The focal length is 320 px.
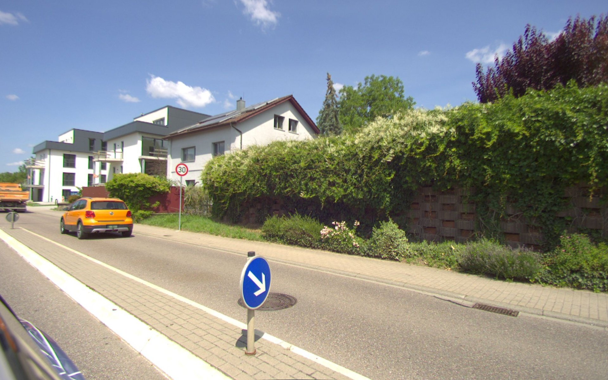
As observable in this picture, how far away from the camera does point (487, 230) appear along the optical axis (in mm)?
7264

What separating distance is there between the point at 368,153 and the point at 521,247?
408 centimetres

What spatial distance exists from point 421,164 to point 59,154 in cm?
7199

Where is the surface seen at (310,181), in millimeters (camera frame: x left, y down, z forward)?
(-371, -234, 10072)

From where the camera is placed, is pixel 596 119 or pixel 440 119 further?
pixel 440 119

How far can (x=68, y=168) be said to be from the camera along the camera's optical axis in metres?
61.3

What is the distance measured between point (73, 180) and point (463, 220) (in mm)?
77405

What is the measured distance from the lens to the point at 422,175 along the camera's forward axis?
7.80m

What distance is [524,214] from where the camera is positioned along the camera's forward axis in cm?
686

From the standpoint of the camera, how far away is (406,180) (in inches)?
320

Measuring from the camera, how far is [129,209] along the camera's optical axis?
11176mm

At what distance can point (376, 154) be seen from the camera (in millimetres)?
8307

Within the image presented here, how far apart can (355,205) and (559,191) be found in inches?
189

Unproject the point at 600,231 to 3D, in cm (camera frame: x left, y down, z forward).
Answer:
(-583, 80, 612)

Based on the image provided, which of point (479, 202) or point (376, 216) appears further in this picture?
point (376, 216)

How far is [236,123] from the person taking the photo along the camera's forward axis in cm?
2471

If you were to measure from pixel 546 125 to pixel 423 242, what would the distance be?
367cm

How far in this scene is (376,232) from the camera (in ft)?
26.1

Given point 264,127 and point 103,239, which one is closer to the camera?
point 103,239

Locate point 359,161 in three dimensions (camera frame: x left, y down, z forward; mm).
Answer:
(-1695, -739, 8887)

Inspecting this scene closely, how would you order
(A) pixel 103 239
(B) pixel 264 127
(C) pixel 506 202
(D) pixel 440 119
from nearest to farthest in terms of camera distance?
(C) pixel 506 202 < (D) pixel 440 119 < (A) pixel 103 239 < (B) pixel 264 127

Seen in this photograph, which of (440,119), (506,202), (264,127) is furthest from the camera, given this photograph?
(264,127)

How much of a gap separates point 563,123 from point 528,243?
252 cm
